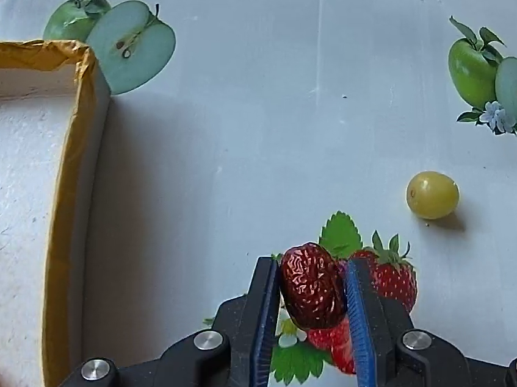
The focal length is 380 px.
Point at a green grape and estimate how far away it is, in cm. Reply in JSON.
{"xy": [433, 194], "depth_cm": 16.9}
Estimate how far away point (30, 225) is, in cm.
14.3
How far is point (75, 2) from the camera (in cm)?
18.2
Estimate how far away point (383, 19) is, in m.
0.21
